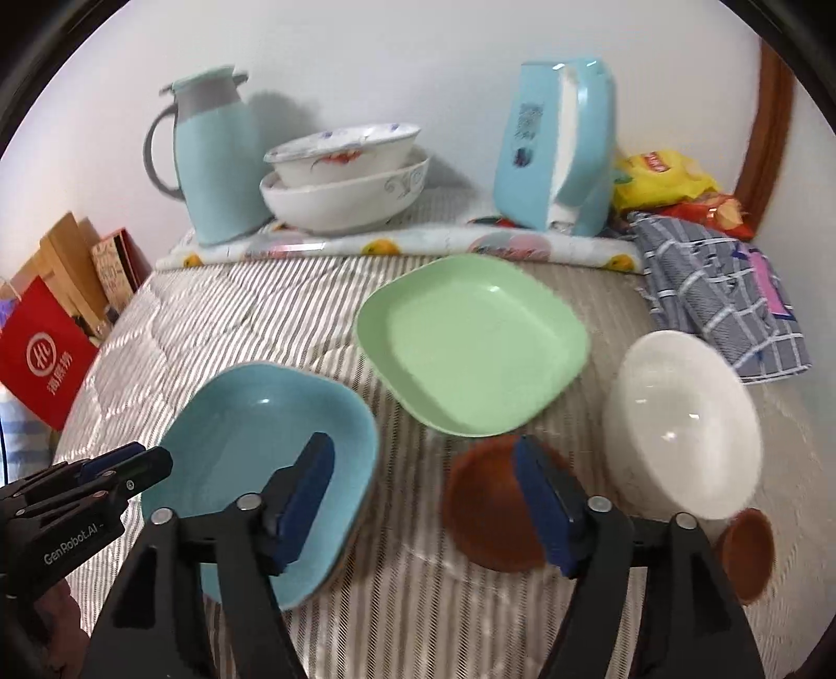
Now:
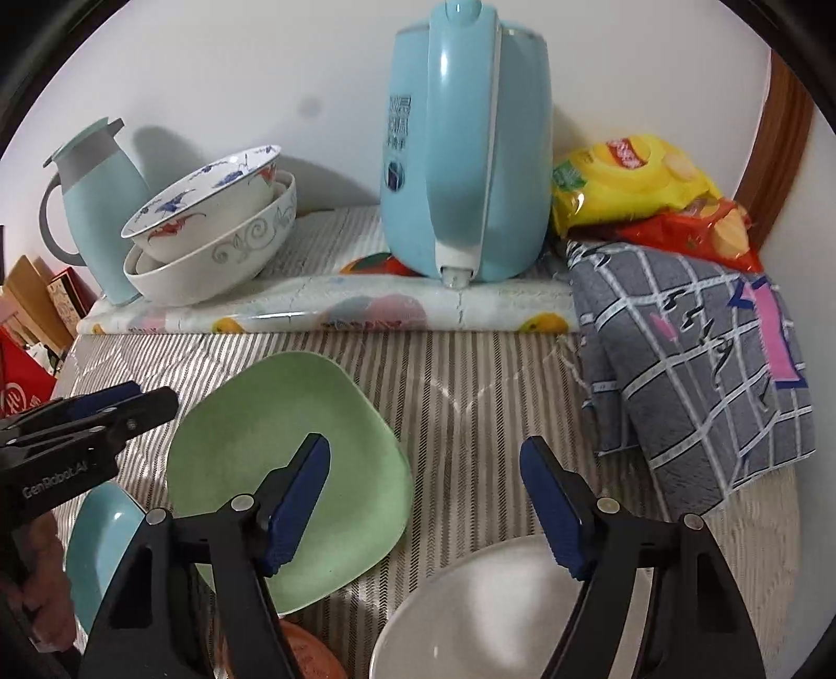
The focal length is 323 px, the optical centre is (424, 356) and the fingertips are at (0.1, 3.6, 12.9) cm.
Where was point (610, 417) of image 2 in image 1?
[673, 313]
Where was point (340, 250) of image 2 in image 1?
[457, 212]
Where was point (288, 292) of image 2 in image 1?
[435, 228]
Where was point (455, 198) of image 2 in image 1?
[587, 173]
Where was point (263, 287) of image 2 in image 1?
[401, 227]
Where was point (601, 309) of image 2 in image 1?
[658, 246]
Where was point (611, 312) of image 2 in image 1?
[665, 246]
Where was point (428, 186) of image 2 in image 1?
[573, 163]
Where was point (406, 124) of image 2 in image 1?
[537, 123]
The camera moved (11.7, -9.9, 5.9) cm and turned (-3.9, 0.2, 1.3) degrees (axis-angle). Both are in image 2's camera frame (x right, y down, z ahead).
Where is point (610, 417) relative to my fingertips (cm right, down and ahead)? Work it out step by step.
Match in image 1: (673, 313)
Lens distortion: too large to triangulate
Depth ≈ 17.0 cm
Right of the camera ≈ 11.3 cm
Down from the camera ≈ 3.7 cm
Offset = (right, down, depth) - fingertips = (11.3, 3.7, 17.0) - (0.1, 3.6, 12.9) = (11.2, 0.1, 4.1) cm
Between the fingers? no
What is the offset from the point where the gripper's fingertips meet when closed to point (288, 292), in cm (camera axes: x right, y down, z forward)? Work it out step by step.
Match in image 1: (435, 228)
Lens distortion: too large to triangulate
Depth ≈ 23.7 cm
Right of the camera ≈ -10.8 cm
Down from the camera ≈ -5.1 cm
Offset = (right, down, depth) - fingertips = (-10.8, -5.1, 23.7) - (0.1, 3.6, 12.9) = (-10.9, -8.7, 10.8) cm
Between the fingers? no
